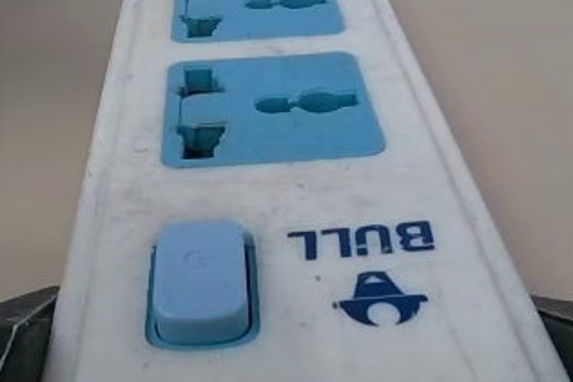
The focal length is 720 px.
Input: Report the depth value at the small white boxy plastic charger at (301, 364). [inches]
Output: Close to 3.0 in.
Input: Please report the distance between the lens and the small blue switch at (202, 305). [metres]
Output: 0.078 m from the camera.
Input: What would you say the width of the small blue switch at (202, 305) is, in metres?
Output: The small blue switch at (202, 305): about 0.011 m.
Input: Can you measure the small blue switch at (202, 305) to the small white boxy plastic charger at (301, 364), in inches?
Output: I get 0.5 in.
